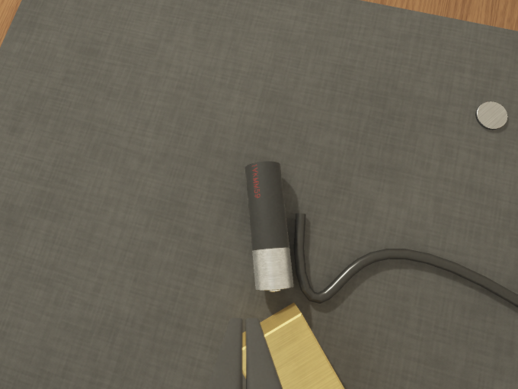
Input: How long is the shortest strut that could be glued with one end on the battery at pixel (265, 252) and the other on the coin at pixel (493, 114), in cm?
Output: approximately 12.6 centimeters
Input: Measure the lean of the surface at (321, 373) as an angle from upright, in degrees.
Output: approximately 90 degrees
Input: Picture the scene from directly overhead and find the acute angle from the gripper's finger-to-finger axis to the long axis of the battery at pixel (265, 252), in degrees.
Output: approximately 85 degrees
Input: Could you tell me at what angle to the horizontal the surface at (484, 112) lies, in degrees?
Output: approximately 0 degrees
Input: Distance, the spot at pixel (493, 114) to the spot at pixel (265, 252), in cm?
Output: approximately 16.4 centimeters
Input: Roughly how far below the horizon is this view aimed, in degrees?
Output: approximately 80 degrees
